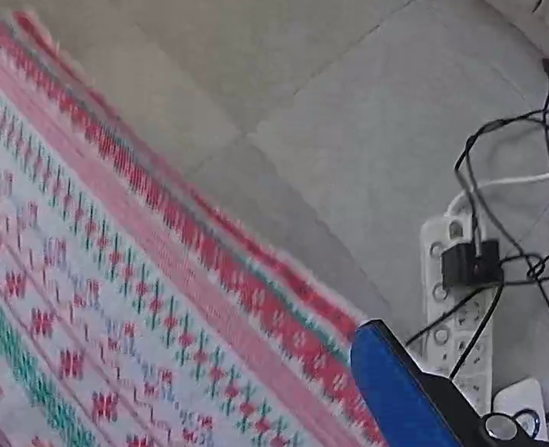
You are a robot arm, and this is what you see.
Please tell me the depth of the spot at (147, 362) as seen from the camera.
The camera is 0.229 meters from the spot at (147, 362).
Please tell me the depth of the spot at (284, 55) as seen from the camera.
The camera is 0.565 meters from the spot at (284, 55).
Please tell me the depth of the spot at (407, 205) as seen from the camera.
The camera is 0.513 meters from the spot at (407, 205).
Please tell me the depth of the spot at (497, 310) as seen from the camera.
The camera is 0.471 meters from the spot at (497, 310).
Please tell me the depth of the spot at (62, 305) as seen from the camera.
The camera is 0.239 meters from the spot at (62, 305).
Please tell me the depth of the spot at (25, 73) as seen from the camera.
The camera is 0.284 meters from the spot at (25, 73).
